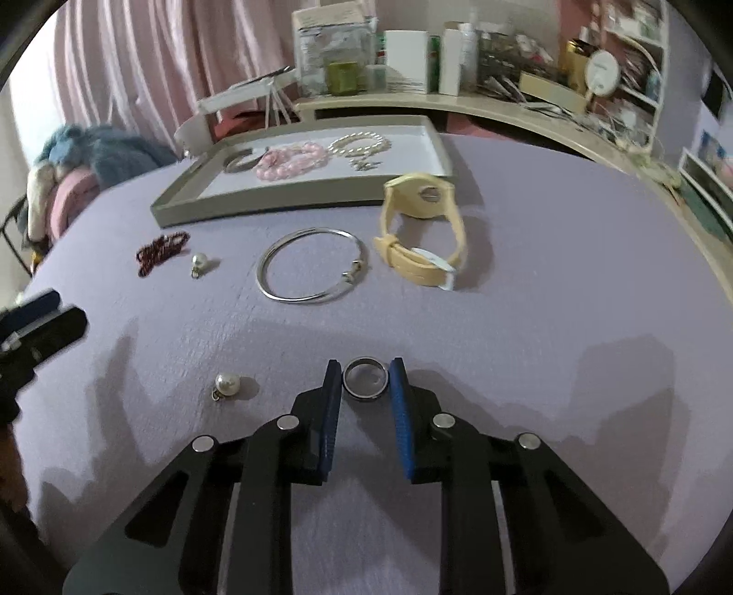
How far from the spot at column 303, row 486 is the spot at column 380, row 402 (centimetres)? ~5.2 centimetres
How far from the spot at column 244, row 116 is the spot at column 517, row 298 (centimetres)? ~92.5 centimetres
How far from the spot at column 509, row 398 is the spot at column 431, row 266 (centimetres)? ~8.0 centimetres
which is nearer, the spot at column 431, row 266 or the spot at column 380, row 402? the spot at column 380, row 402
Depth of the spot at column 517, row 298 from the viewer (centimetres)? ~15.3 centimetres
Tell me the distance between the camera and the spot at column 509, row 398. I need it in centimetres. ~11.7 centimetres
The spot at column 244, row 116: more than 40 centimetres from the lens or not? yes
